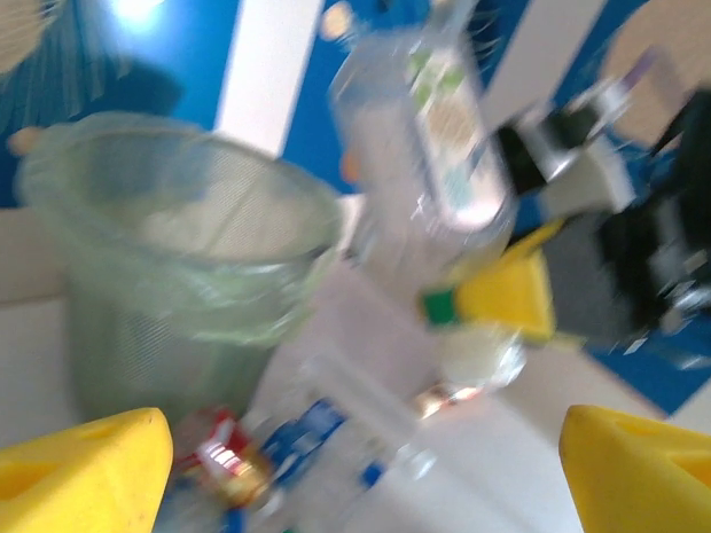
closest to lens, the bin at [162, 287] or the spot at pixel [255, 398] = bin at [162, 287]
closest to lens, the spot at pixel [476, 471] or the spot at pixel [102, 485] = spot at pixel [102, 485]
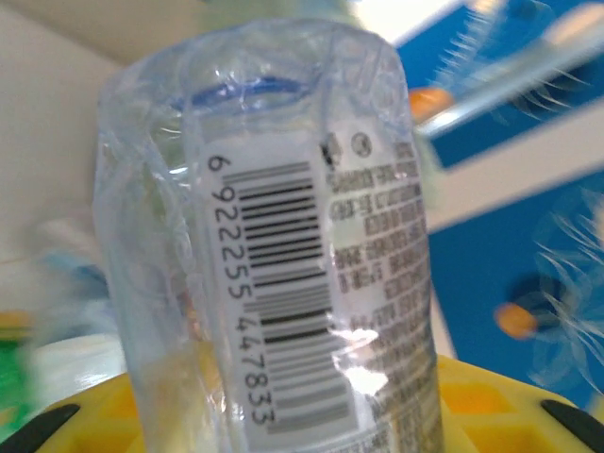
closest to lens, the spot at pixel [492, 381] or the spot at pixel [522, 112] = spot at pixel [492, 381]
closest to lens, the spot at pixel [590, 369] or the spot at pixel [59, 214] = spot at pixel [59, 214]
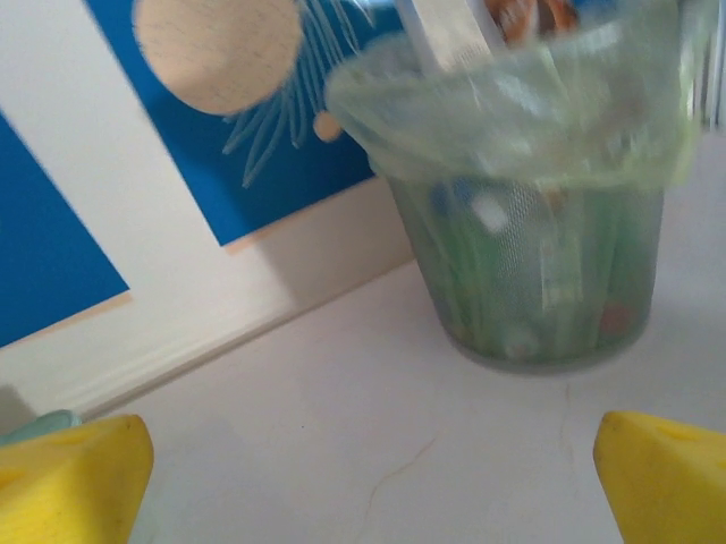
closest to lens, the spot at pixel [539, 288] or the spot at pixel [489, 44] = spot at pixel [489, 44]
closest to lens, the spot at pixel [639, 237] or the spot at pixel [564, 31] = spot at pixel [564, 31]
